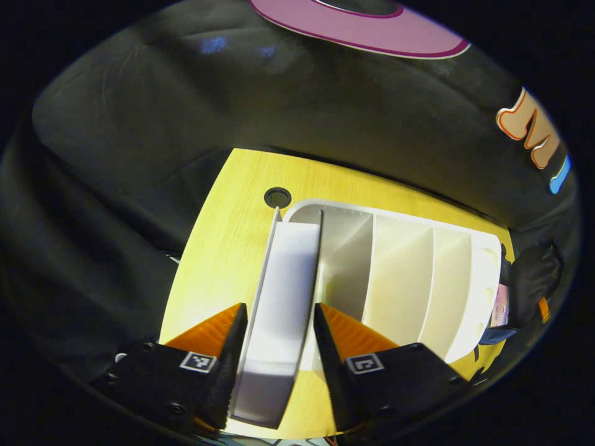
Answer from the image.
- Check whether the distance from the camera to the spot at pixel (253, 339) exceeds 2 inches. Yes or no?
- yes
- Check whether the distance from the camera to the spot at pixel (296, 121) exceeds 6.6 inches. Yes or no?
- yes
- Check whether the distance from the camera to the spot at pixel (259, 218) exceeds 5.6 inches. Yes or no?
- yes
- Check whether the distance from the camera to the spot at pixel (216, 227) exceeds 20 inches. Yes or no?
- no
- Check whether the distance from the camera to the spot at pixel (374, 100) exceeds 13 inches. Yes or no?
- no
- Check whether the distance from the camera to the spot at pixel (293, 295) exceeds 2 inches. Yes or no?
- yes
